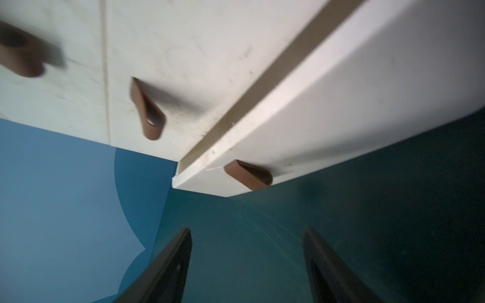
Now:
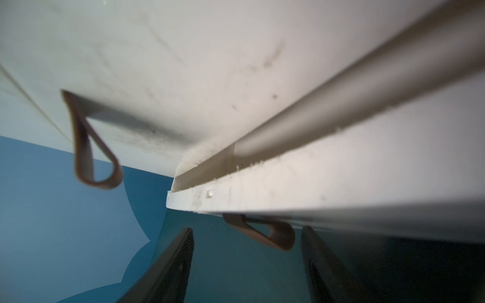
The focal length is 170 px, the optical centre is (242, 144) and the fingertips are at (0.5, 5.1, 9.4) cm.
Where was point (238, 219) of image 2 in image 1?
[234, 163]
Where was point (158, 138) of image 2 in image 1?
[180, 111]
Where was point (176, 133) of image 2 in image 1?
[193, 105]
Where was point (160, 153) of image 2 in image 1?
[177, 128]
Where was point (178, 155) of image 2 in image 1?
[190, 128]
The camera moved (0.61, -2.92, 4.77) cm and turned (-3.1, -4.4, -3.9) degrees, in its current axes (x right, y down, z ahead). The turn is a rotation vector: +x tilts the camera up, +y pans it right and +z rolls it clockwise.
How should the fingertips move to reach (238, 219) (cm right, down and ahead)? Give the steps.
In image 1: (234, 163)
Lens distortion: small
With the camera's turn undone = (234, 163) rotated by (3.1, 4.4, 3.9) degrees = (246, 154)
Parallax in y = 154 − 219 = -65 px
Pixels from centre = 154 − 144 = 10 px
Depth = (focal length × move down − pixels from centre × move ahead) / parallax = (170 × (-2.92) − 10 × 4.77) / (-65) = (-496.4 − 47.7) / (-65) = -544.1 / (-65) = 8.4 cm
Right of the camera ≈ -0.2 cm
Down from the camera ≈ 3.4 cm
Offset = (right, down, depth) − fingertips = (-0.2, 3.4, 8.4) − (0.5, 5.1, 9.4) = (-0.7, -1.7, -1.0) cm
Between the fingers? no
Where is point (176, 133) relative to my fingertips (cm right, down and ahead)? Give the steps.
In image 1: (193, 105)
Lens distortion: small, but non-square pixels can throw off triangulation
Estimated depth ≈ 7.8 cm
Right of the camera = (x − centre x) × depth / focal length = (176 − 242) × 7.8 / 170 = -3.0 cm
Down from the camera = (y − centre y) × depth / focal length = (133 − 144) × 7.8 / 170 = -0.5 cm
Offset = (right, down, depth) − fingertips = (-3.0, -0.5, 7.8) − (0.5, 5.1, 9.4) = (-3.5, -5.6, -1.6) cm
Between the fingers? no
